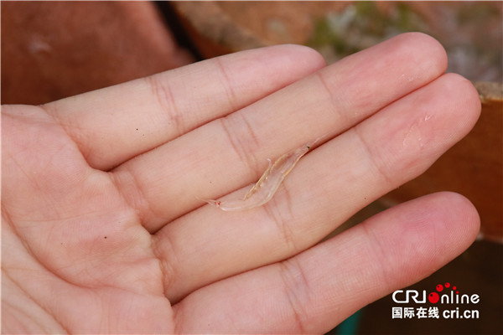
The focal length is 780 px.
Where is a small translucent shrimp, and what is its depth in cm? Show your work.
Position in the image: (265, 182)
Edges: (227, 211), (318, 139)
Size in the image = √((318 - 227)² + (211 - 139)²) = 116 px
True size ≈ 2.4 cm
Distance from the camera = focal length · true size / size in the image = 780 · 2.4 / 116 = 16.1 cm
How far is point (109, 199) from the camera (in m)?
0.16
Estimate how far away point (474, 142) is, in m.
0.16
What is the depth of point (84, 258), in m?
0.15
